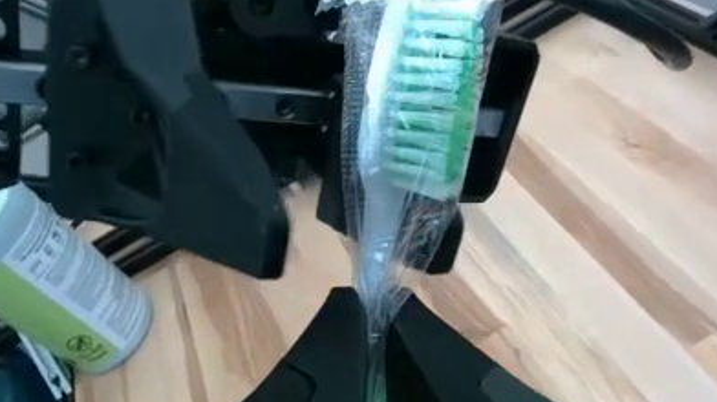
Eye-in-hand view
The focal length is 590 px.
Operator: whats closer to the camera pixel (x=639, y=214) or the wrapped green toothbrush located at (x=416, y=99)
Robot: Looking at pixel (x=639, y=214) and the wrapped green toothbrush located at (x=416, y=99), the camera sits closer to the wrapped green toothbrush located at (x=416, y=99).
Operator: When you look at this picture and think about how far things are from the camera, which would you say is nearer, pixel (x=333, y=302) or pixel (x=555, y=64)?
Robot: Comparing how far pixel (x=333, y=302) and pixel (x=555, y=64) are from the camera, the nearer is pixel (x=333, y=302).
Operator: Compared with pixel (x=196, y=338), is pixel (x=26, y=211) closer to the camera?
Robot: Yes.
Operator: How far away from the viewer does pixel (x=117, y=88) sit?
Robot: In this image, the depth of pixel (x=117, y=88) is roughly 133 mm.
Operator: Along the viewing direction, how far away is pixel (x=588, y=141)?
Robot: The estimated depth of pixel (x=588, y=141) from the camera is 583 mm.
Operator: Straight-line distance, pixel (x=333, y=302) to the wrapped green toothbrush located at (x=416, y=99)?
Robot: From pixel (x=333, y=302) to the wrapped green toothbrush located at (x=416, y=99) it is 35 mm.
